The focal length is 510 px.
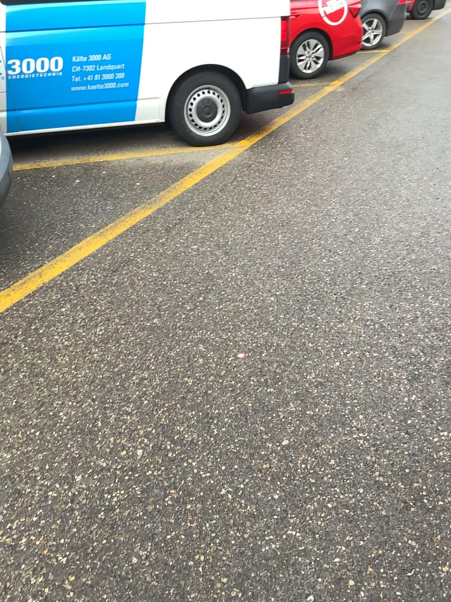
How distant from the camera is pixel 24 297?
265 centimetres

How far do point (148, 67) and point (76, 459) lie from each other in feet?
11.5

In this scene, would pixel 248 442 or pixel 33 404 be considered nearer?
pixel 248 442

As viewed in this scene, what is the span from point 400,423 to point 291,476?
0.49m

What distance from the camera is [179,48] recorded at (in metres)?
4.25

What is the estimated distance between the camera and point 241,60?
177 inches

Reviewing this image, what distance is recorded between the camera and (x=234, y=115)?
472cm

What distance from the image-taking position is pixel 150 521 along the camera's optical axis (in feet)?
5.24

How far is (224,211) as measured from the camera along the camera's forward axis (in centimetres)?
358

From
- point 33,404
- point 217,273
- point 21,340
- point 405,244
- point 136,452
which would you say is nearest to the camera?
point 136,452

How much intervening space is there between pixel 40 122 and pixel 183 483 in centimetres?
352

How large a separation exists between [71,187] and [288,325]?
7.79 feet

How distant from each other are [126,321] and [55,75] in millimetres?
2624

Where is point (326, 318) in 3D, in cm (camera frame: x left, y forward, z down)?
(-50, 249, 9)

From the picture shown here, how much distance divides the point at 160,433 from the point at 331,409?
668mm

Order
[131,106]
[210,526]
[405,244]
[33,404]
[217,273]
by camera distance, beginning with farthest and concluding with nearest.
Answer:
1. [131,106]
2. [405,244]
3. [217,273]
4. [33,404]
5. [210,526]

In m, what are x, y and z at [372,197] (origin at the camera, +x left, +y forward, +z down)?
(-1.08, 3.71, -0.76)

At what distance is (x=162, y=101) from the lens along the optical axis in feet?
14.4

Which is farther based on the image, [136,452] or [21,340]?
[21,340]

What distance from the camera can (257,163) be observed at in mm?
4366

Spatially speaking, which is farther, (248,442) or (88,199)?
(88,199)

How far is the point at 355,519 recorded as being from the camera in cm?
160

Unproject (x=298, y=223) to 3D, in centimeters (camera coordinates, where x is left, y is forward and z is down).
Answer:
(-49, 340, -52)
